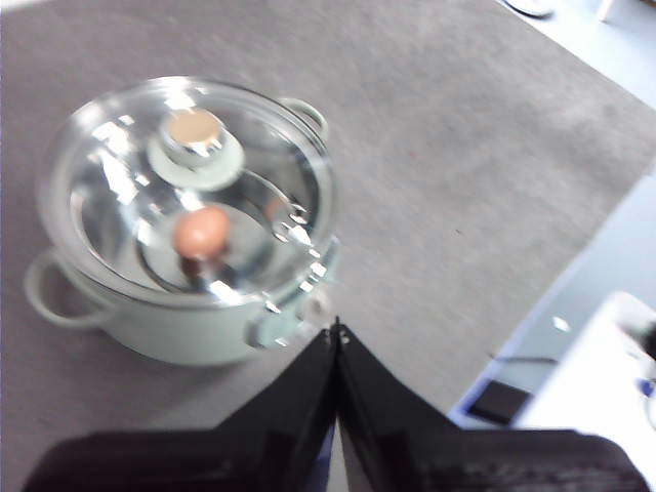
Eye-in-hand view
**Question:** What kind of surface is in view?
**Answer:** It is a plain, flat grey surface.

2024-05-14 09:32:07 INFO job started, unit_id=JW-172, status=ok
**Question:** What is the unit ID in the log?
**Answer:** JW-172

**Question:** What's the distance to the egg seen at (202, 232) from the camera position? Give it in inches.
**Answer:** I'd estimate 16.5 in.

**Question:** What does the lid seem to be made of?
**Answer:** It seems to be mostly clear glass with a shiny metal rim.

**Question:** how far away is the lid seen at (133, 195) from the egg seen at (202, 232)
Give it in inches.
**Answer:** Estimated: 3.1 in.

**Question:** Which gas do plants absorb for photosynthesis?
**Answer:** Plants absorb carbon dioxide for photosynthesis.

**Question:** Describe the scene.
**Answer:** A pale green pot with two side handles stands at the left, covered by a see-through lid, with a brownish-orange egg-shaped object visible inside. A dark gripper reaches in from the bottom edge. Part of a white object and some dark items are at the lower right.

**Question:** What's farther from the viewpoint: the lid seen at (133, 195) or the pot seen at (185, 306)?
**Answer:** The farther one is the lid.

